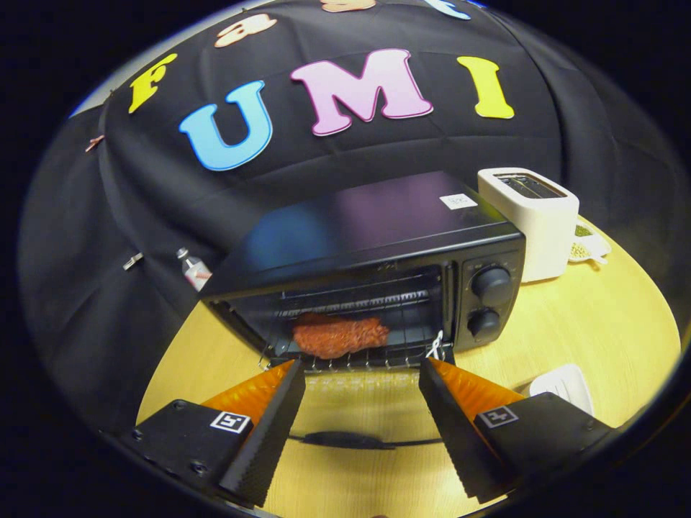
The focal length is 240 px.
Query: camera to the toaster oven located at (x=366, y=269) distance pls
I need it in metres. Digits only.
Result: 0.178
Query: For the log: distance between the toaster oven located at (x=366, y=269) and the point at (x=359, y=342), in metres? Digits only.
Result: 0.110
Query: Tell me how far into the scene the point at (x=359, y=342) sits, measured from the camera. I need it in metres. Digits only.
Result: 0.238
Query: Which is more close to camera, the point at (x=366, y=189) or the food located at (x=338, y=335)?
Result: food located at (x=338, y=335)
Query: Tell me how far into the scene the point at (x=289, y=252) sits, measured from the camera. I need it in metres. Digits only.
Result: 0.230
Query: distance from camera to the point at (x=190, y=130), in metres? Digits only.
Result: 0.557
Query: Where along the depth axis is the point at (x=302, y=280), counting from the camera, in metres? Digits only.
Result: 0.192
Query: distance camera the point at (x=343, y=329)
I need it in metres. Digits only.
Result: 0.251
